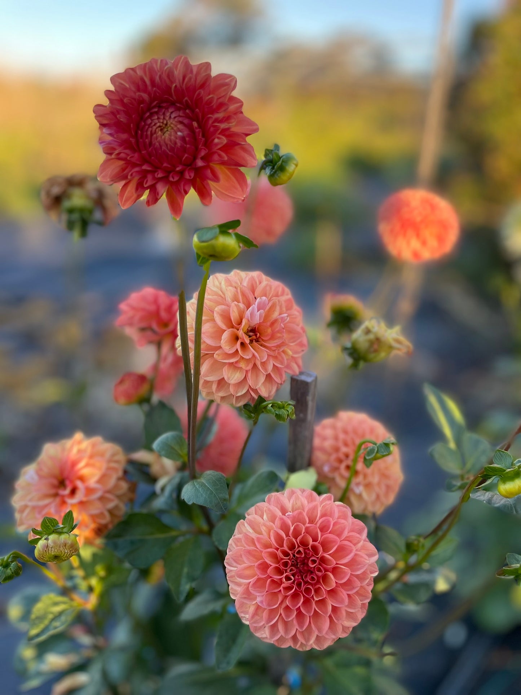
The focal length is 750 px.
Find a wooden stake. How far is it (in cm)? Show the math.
Location: (302, 420)
Edge pixels: (297, 470), (306, 372)
Size in pixels = sqrt((306 - 297)^2 + (470 - 372)^2) = 98 px
Physical size ≈ 8.0 cm
Depth = focal length * physical size / size in pixels = 750 * 8.0 / 98 = 61.2 cm
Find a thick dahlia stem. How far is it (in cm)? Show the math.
Location: (197, 376)
Edge pixels: (190, 474), (209, 261)
Size in pixels = sqrt((209 - 190)^2 + (474 - 261)^2) = 214 px
Physical size ≈ 14.0 cm
Depth = focal length * physical size / size in pixels = 750 * 14.0 / 214 = 49.1 cm
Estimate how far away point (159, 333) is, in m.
0.623
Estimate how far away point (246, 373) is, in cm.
50.8
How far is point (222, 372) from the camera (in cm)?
50.8
